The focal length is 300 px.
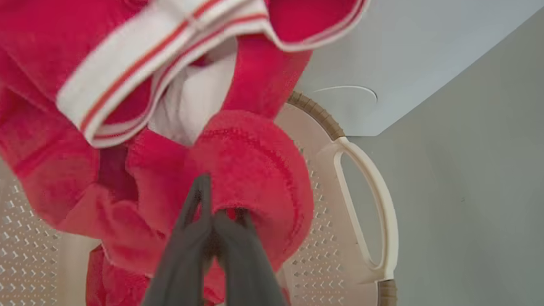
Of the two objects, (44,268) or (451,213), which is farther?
(451,213)

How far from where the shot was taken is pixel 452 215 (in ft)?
1.431

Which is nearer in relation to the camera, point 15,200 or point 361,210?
point 15,200

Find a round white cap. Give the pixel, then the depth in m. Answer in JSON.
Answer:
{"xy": [344, 93], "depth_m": 0.329}

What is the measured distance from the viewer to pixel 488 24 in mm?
260

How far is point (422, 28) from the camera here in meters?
0.248

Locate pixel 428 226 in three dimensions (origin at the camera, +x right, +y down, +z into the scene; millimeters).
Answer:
(193, 90, 418)

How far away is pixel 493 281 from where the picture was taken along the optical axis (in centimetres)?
41.3

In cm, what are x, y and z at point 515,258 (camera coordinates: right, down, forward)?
(31.0, 13.4, 43.7)

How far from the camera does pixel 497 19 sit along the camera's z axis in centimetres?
25.5

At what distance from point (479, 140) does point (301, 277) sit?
37.8 centimetres

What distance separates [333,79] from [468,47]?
11.8 cm

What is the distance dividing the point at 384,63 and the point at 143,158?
0.804 ft

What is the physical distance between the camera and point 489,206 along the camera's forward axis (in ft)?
1.509

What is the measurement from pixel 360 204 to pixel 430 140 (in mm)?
167

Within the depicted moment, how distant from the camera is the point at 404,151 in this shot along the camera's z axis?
17.96 inches

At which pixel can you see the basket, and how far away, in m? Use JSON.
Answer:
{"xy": [383, 295], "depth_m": 0.224}

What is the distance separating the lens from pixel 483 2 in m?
0.233

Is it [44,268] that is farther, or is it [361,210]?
[361,210]

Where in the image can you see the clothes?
(63, 36)
